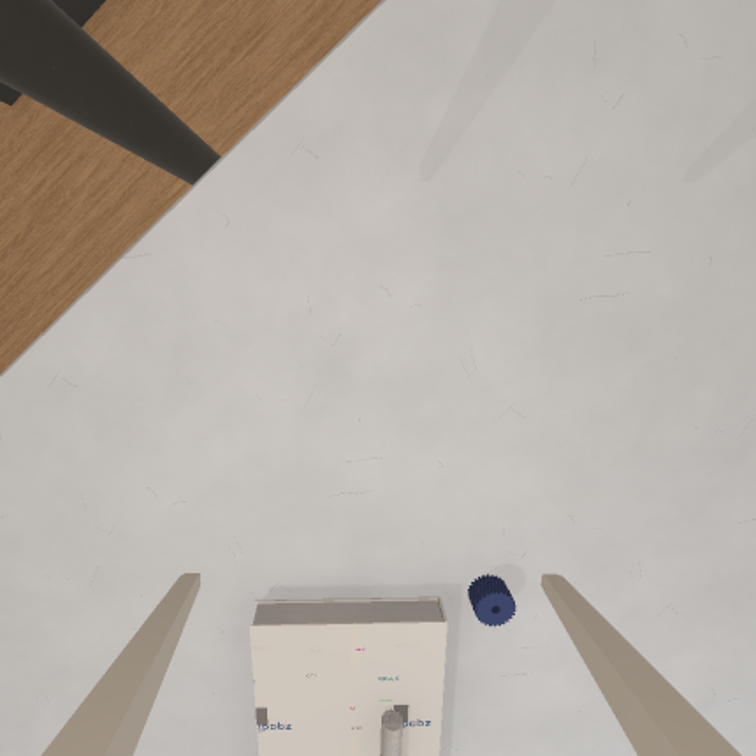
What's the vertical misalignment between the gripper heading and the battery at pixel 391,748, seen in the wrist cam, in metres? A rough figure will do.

0.22 down

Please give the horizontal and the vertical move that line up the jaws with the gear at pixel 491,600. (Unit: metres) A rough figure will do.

0.09 to the right, then 0.12 down

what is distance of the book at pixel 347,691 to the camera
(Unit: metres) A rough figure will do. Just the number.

0.29

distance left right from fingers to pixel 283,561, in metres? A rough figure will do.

0.05 to the left

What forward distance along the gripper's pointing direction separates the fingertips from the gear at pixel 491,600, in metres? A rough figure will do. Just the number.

0.13

